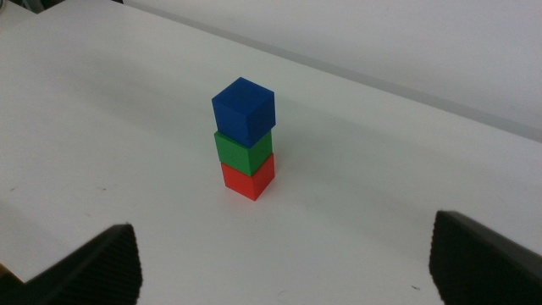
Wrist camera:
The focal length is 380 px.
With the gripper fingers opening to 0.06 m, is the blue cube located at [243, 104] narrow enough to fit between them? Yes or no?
no
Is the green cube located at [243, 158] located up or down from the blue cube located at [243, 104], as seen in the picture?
down
